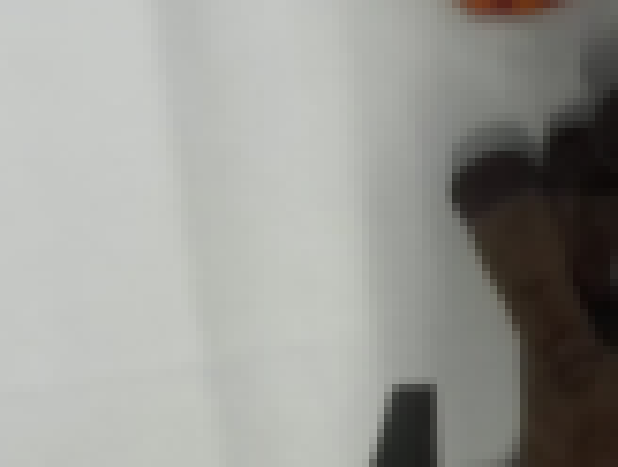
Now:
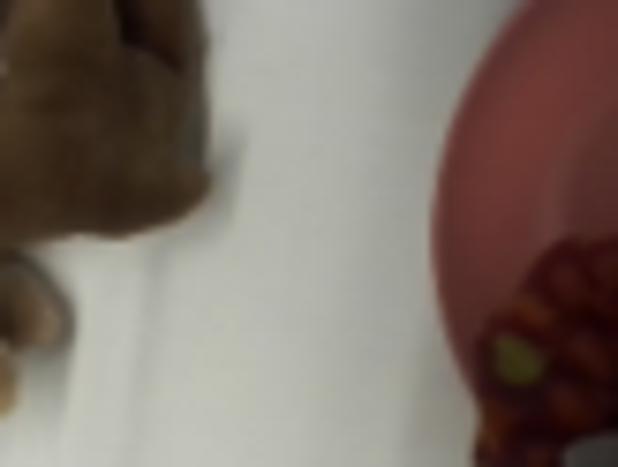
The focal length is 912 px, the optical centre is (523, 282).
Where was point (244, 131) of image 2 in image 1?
out of view
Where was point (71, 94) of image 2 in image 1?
out of view
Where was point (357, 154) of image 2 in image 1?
out of view
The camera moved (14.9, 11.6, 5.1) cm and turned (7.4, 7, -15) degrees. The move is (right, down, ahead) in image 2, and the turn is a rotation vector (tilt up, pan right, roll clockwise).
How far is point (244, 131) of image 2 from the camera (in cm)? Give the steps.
Same point in image 1: out of view, so can't triangulate
Depth ≈ 29.0 cm
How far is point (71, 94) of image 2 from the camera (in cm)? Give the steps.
Same point in image 1: out of view, so can't triangulate
Depth ≈ 23.8 cm
